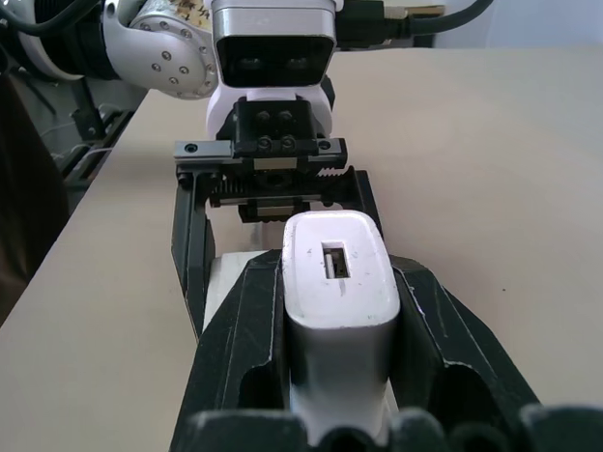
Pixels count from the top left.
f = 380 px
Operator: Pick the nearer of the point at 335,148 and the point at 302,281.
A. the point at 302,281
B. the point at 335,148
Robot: A
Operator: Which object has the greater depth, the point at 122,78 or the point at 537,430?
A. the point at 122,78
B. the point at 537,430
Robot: A
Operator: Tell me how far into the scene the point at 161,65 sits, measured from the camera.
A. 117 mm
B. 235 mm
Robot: B
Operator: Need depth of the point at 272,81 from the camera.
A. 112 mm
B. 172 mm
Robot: B
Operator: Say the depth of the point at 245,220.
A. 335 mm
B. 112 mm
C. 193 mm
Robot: C
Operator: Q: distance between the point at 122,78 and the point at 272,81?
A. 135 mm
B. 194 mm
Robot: A
